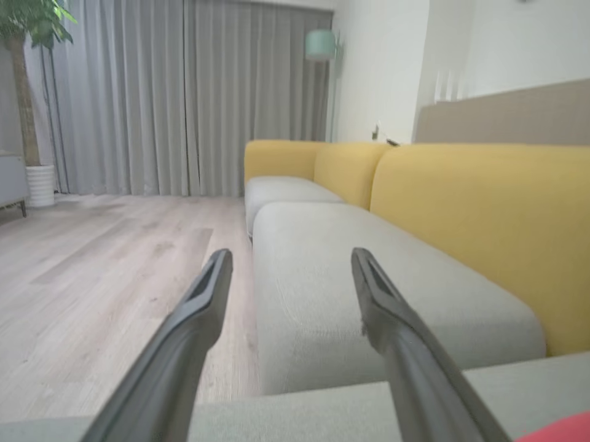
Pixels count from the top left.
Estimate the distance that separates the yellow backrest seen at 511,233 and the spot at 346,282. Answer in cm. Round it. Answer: 45 centimeters
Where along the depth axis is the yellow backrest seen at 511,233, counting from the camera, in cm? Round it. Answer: 74 centimeters
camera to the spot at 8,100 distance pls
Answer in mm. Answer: 2419 millimeters
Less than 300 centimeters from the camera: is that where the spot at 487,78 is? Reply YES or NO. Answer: YES
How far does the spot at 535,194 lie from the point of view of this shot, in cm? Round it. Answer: 69 centimeters
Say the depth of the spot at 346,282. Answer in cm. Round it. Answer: 64 centimeters
